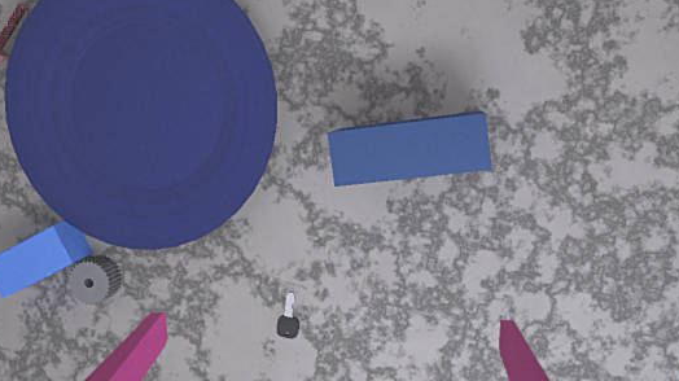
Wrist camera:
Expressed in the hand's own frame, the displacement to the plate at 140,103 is 197 millimeters to the left, 2 millimeters up and 365 millimeters forward.
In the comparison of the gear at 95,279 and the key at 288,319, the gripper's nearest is the key.
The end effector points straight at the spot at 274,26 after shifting 80 millimeters to the left and 65 millimeters up.
